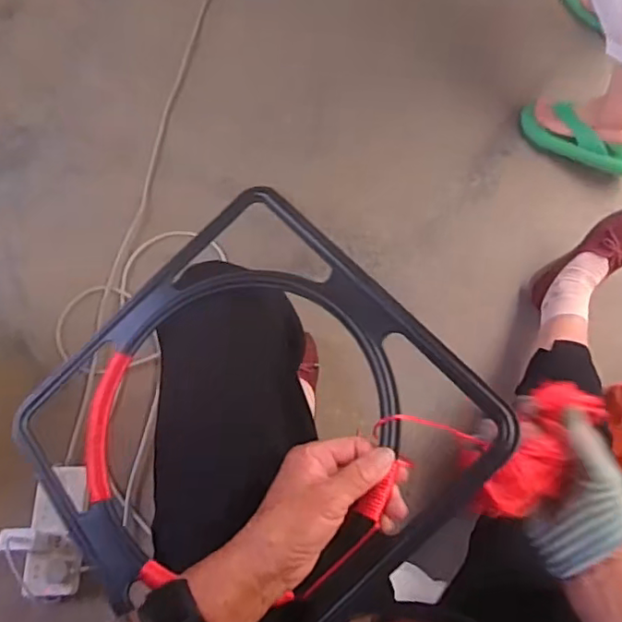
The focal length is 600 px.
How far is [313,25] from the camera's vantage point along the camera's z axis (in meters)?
1.450

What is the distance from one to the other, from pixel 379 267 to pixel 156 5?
35.65 inches

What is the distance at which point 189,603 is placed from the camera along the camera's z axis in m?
0.381

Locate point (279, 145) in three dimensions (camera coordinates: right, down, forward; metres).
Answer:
(-0.068, -0.358, 1.300)

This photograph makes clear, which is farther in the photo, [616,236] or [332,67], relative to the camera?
[332,67]

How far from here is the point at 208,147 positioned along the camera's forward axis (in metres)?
1.294

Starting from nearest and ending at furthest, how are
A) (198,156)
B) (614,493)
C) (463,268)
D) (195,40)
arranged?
(614,493) < (463,268) < (198,156) < (195,40)

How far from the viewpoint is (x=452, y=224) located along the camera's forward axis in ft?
3.985

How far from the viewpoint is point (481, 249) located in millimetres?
1190

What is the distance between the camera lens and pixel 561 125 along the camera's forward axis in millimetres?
1256

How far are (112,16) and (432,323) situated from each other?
111.7 cm

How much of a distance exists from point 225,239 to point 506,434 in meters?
0.837

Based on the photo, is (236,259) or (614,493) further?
(236,259)

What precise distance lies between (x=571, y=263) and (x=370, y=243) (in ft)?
1.233

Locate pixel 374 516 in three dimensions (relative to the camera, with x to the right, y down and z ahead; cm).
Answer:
(4.6, 14.9, 42.7)

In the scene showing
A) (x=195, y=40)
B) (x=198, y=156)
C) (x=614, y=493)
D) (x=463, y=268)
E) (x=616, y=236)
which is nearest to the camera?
(x=614, y=493)

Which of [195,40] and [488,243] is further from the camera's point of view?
[195,40]

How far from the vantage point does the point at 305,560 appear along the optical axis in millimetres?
400

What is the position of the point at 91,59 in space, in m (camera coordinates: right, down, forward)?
(-0.516, -0.593, 1.428)

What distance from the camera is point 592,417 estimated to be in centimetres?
46.8

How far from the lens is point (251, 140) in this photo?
1305 millimetres

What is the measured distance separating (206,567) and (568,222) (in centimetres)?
108.5

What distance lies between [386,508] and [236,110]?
1.104 m
